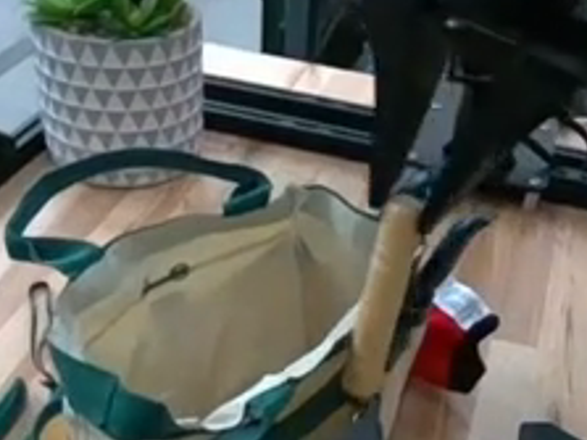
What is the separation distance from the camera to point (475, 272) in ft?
2.15

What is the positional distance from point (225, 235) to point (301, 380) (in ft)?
0.42

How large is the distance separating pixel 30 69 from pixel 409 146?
9.498 ft

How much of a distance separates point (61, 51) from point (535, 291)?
40.0cm

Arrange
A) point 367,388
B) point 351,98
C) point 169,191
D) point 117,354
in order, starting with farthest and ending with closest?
point 351,98
point 169,191
point 117,354
point 367,388

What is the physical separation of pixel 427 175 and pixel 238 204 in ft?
0.41

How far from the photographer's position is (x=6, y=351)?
0.56 m

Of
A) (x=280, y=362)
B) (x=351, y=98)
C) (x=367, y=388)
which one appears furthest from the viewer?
(x=351, y=98)

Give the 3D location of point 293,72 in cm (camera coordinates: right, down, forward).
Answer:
(0.3, -15.4, 93.7)

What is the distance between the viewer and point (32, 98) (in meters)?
2.87

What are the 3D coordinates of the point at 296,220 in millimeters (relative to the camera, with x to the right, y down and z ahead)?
(3, 1, 472)

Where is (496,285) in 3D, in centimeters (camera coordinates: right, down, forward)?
(15.6, 5.0, 64.3)

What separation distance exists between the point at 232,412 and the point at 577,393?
0.30m

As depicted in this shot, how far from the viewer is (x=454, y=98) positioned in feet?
1.10

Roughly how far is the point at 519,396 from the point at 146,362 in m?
0.25

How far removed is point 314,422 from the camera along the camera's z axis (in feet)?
1.18

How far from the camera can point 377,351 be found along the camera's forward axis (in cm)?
35.5

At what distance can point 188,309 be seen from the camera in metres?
0.46

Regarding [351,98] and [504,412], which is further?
[351,98]

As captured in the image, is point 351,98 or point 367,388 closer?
point 367,388

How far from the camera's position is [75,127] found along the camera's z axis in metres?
0.70

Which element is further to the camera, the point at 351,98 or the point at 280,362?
the point at 351,98

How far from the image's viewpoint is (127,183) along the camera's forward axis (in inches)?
28.66
